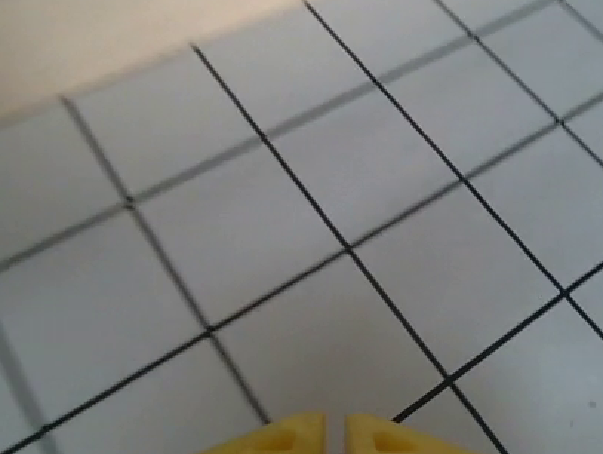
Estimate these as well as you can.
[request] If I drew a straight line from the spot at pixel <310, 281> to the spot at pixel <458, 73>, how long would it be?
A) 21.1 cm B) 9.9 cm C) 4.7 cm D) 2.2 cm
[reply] A) 21.1 cm
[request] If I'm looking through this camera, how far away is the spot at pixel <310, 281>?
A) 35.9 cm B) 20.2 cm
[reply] A) 35.9 cm
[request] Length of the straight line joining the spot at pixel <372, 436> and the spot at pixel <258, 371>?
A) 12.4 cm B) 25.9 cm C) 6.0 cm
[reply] B) 25.9 cm
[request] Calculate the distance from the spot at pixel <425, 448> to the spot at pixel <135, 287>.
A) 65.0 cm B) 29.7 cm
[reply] B) 29.7 cm
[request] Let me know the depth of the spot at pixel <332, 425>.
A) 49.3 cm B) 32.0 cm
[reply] B) 32.0 cm
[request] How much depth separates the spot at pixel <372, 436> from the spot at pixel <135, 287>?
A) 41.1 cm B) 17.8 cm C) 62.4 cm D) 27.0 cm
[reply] D) 27.0 cm
